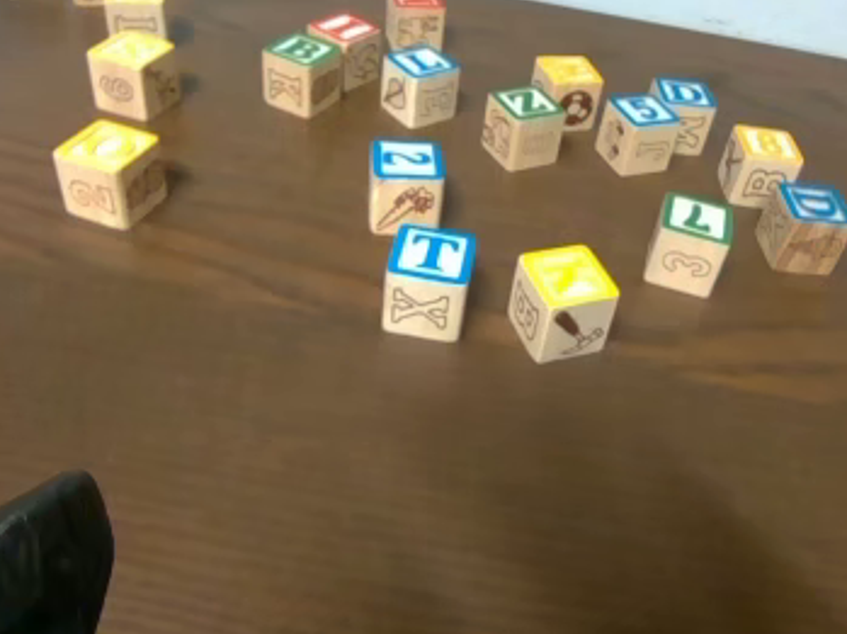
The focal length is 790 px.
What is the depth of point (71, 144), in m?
0.312
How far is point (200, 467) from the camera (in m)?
0.243
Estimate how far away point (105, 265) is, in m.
0.305
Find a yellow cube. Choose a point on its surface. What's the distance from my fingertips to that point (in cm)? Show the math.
Where the fingertips would meet: at (495, 543), depth ≈ 9.5 cm
Yellow cube: at (561, 292), depth ≈ 28.4 cm
Ahead = object depth - fingertip depth = 28.4 - 9.5 = 18.9 cm
Right of the fingertips ≈ 2.3 cm
Down from the fingertips ≈ -2.1 cm
Total distance = sqrt(ahead^2 + right^2 + down^2) = sqrt(18.9^2 + 2.3^2 + (-2.1)^2) = 19.2 cm
